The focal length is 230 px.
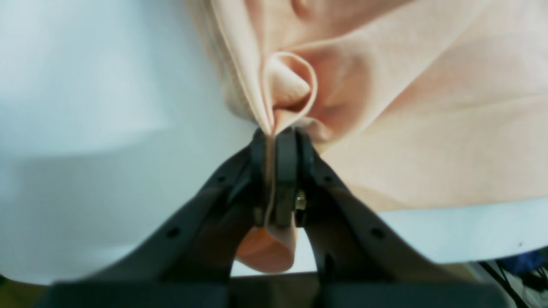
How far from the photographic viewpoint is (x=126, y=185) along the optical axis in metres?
0.17

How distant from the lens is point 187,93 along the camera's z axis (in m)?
0.14

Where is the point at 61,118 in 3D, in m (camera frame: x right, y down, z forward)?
(-0.147, -0.026, 0.155)

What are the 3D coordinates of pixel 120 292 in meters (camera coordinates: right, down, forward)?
(-0.027, 0.023, 0.040)

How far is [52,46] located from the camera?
141mm

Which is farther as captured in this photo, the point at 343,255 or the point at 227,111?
the point at 227,111

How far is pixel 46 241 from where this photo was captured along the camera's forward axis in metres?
0.19

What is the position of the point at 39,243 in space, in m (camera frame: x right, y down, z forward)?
(-0.200, 0.073, 0.190)

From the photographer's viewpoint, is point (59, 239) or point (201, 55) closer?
point (201, 55)

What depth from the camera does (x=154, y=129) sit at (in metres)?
0.15

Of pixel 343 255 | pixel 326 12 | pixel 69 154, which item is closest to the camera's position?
pixel 343 255

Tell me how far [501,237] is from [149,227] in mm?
255

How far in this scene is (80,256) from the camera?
19.0cm

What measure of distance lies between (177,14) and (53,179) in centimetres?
15.4

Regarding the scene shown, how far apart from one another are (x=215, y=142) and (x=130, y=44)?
0.244 ft

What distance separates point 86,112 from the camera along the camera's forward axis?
15.2cm

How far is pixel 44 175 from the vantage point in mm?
171

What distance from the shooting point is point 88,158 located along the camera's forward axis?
162 millimetres

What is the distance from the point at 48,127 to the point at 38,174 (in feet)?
0.14

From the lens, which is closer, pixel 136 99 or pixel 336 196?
pixel 336 196

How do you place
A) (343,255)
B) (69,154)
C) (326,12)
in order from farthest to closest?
(69,154), (326,12), (343,255)

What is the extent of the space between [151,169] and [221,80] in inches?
3.16

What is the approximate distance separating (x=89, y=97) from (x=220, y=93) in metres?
0.09
